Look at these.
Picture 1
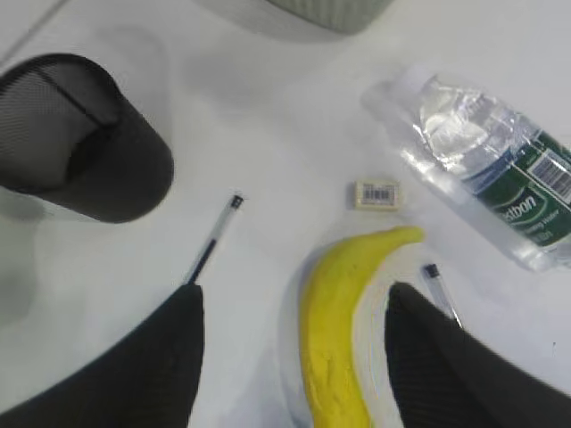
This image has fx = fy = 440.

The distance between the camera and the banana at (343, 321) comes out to 27.6 cm.
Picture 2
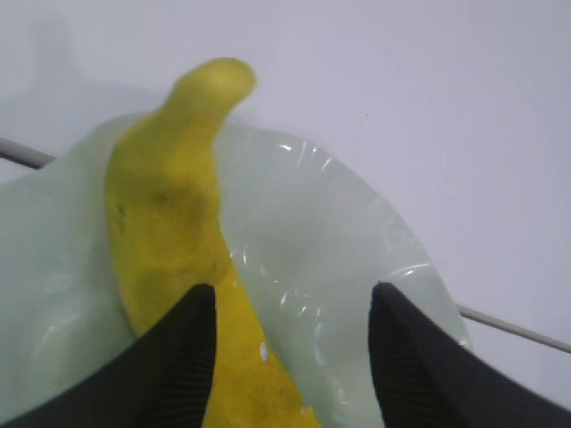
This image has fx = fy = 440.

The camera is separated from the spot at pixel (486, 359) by 27.9 cm.
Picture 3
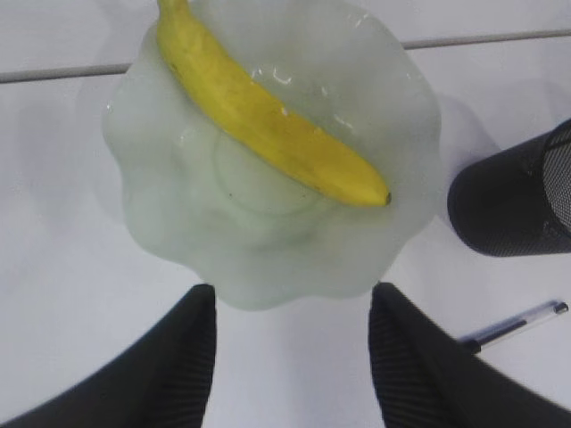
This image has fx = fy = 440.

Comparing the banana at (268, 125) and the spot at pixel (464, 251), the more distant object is the spot at pixel (464, 251).
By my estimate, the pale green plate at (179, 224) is 30.4 cm from the camera.
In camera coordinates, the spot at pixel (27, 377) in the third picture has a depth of 28.4 cm.
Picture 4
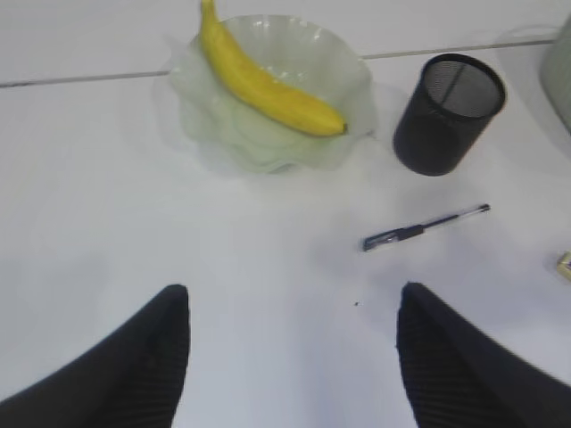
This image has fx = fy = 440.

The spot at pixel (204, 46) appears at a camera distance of 48.2 cm.
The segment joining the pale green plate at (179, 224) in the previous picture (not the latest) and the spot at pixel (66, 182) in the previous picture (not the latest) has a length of 8.4 cm.
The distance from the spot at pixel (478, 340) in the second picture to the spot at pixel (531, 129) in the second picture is 23.1 cm.
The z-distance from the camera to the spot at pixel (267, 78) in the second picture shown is 25.2 cm.
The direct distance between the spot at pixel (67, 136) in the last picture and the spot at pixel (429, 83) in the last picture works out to 38.9 cm.
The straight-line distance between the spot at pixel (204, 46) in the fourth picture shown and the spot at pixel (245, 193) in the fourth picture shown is 16.8 cm.
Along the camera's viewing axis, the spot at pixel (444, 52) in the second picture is 37.2 cm out.
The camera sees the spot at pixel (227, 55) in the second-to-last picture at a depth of 29.2 cm.
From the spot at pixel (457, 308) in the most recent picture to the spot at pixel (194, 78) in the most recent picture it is 36.4 cm.
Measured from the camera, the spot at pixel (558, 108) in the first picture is 34.0 cm away.
